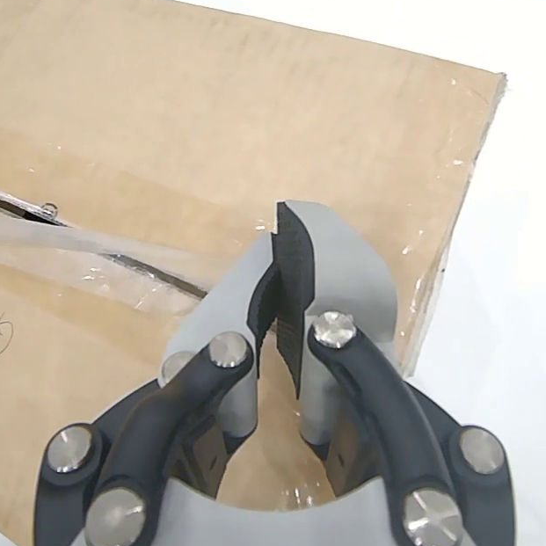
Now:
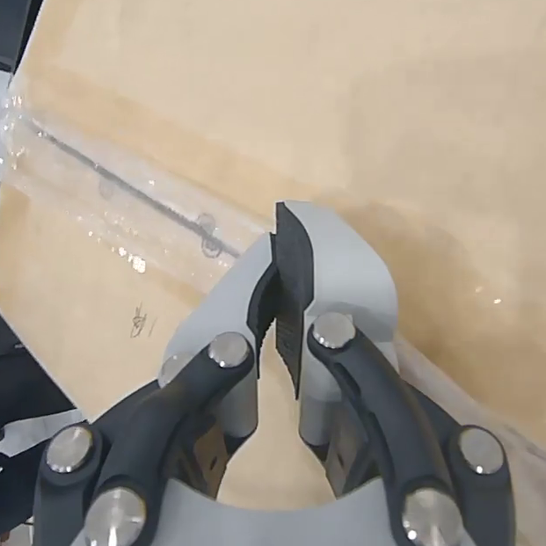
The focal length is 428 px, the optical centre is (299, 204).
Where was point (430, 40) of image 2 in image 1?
[222, 78]
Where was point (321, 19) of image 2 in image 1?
[150, 64]
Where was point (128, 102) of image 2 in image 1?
out of view
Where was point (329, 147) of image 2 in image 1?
[149, 144]
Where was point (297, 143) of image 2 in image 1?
[125, 143]
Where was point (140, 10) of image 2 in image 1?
[1, 51]
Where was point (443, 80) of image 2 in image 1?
[229, 101]
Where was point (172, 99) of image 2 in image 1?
[22, 116]
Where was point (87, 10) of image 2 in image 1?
out of view
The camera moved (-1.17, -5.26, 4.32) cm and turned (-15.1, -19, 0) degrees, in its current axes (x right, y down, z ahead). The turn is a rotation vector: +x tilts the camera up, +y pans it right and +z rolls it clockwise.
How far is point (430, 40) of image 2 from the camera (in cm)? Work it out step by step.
Match in image 1: (222, 78)
Lens distortion: small
Corrected for the turn = (222, 78) rotated by (15.1, 19, 0) degrees = (366, -58)
Disparity in y = -58 - 40 = -98 px
Pixels from centre = -58 - 204 = -262 px
Depth = (focal length * move down - pixels from centre * move ahead) / disparity = (428 * (-5.26) - (-262) * 4.32) / (-98) = (-2251.28 - (-1131.84)) / (-98) = -1119.44 / (-98) = 11.4 cm
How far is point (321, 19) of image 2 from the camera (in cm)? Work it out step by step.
Match in image 1: (150, 64)
Lens distortion: small
Corrected for the turn = (150, 64) rotated by (15.1, 19, 0) degrees = (289, -63)
Disparity in y = -63 - 19 = -82 px
Pixels from centre = -63 - 204 = -267 px
Depth = (focal length * move down - pixels from centre * move ahead) / disparity = (428 * (-5.26) - (-267) * 4.32) / (-82) = (-2251.28 - (-1153.44)) / (-82) = -1097.84 / (-82) = 13.4 cm
